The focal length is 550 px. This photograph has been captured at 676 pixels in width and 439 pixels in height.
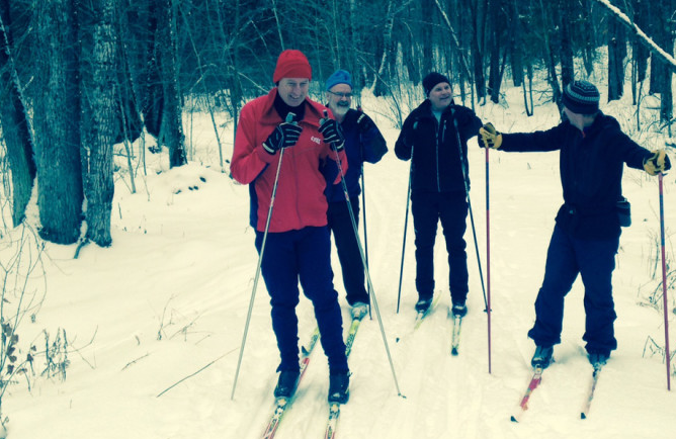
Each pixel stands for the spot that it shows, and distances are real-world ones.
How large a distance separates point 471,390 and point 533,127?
15.4 m

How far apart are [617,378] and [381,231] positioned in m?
4.75

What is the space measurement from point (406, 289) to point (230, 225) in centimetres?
430

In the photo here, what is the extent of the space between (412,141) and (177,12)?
10965 millimetres

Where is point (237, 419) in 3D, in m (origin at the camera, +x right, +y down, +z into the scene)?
(-0.65, 1.28, 3.55)

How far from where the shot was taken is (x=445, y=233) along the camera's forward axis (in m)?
5.00

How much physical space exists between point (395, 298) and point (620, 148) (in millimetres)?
2621

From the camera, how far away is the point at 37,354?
4386mm

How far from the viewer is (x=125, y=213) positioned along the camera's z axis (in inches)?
375

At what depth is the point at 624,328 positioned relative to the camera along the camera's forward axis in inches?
181

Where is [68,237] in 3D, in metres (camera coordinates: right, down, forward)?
(-3.35, 0.22, 6.87)

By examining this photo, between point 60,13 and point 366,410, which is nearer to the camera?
point 366,410

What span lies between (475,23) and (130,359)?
17593mm

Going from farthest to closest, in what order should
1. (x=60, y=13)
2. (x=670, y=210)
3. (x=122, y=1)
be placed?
(x=122, y=1) → (x=670, y=210) → (x=60, y=13)

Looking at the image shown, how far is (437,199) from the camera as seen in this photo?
4.94 metres

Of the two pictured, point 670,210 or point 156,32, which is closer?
point 670,210

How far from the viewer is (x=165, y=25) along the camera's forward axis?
12.8m

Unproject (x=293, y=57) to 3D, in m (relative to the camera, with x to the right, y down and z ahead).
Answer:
(-0.27, -0.99, 3.38)

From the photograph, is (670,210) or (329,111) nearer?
(329,111)

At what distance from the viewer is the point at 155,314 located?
5.44m

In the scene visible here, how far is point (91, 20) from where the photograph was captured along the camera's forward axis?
7048mm

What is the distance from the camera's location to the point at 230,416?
3.58m

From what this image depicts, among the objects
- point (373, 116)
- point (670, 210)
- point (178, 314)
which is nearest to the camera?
point (178, 314)
